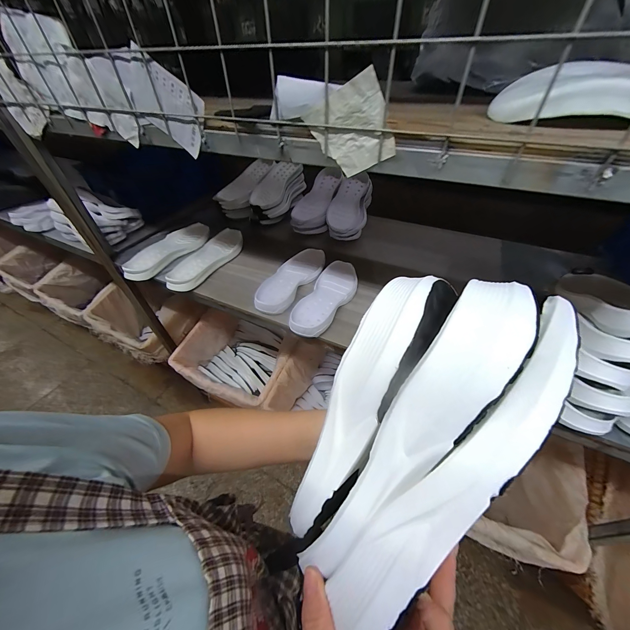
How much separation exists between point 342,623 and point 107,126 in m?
0.708

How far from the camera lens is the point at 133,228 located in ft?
3.208

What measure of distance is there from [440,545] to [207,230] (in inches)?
39.10

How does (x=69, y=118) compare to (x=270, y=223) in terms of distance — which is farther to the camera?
(x=270, y=223)

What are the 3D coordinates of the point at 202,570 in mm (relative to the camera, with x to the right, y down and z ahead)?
(-81, 185, 193)

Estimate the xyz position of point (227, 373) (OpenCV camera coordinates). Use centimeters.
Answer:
(-42.0, 27.7, 126.7)

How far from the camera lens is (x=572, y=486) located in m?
0.718

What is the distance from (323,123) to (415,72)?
45.4 centimetres

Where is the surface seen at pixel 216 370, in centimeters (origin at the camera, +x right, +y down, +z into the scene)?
(-47.8, 27.1, 128.8)

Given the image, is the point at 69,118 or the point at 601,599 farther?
the point at 601,599

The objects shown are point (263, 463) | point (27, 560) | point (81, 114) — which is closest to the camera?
point (27, 560)

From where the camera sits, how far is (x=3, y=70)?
1.568 ft

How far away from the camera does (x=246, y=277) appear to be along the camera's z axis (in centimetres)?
77.8

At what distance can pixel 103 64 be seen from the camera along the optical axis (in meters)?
0.380

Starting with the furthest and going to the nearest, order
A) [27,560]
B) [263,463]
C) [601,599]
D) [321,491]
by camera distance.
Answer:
[601,599], [263,463], [321,491], [27,560]

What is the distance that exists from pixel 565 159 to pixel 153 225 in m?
1.162

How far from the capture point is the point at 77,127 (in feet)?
1.645

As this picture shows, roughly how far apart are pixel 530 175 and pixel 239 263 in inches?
28.34

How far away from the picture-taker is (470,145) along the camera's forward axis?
26.7 cm

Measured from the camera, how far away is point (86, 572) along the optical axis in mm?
153

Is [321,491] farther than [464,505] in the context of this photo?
Yes

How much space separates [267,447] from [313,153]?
37.5 centimetres

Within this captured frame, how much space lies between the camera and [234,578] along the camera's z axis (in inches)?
8.29
